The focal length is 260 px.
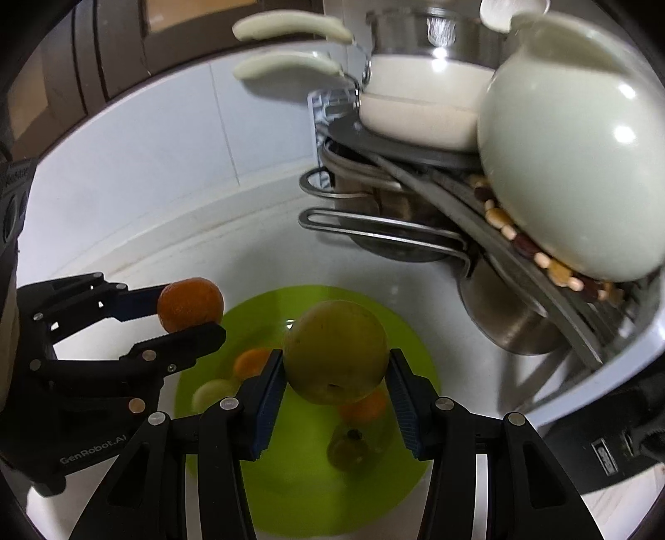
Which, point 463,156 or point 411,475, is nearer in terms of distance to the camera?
point 411,475

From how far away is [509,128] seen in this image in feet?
0.283

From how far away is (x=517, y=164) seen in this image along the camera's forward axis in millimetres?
92

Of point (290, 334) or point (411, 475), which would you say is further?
point (411, 475)

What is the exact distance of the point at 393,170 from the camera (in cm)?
18.8

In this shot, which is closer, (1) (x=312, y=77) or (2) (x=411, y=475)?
(2) (x=411, y=475)

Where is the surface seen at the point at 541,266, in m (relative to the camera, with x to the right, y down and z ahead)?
(0.113, -0.010, 0.108)

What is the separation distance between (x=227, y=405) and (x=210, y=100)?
1.138ft

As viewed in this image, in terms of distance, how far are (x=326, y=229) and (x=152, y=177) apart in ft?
0.908

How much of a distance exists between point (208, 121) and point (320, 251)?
0.781ft

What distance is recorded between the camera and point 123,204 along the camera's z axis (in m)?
0.272

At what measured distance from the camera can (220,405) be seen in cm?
7.3

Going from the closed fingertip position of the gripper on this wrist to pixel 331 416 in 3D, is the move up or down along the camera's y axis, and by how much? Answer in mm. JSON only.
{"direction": "down", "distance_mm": 66}

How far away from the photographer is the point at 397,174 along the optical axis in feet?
0.608

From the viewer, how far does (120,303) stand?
0.109 meters

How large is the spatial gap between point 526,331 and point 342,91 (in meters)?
0.347

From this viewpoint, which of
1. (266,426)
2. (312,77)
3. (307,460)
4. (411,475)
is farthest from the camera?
(312,77)

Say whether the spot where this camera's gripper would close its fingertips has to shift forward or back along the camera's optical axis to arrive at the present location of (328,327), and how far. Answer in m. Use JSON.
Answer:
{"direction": "back", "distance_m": 0.029}

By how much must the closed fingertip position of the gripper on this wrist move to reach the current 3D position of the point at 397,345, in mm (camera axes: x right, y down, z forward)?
(50, 14, 77)

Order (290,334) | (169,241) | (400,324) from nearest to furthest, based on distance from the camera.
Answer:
(290,334) → (400,324) → (169,241)

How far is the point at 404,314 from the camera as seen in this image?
24.6 cm

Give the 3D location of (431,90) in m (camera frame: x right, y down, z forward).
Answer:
(0.077, -0.158, 0.153)

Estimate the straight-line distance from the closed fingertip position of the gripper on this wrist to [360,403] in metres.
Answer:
0.058

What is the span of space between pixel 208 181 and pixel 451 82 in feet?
1.092

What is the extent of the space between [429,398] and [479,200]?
0.135 metres

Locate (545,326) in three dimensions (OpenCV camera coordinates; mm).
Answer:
(176, 35, 160)

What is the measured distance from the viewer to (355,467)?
0.475 feet
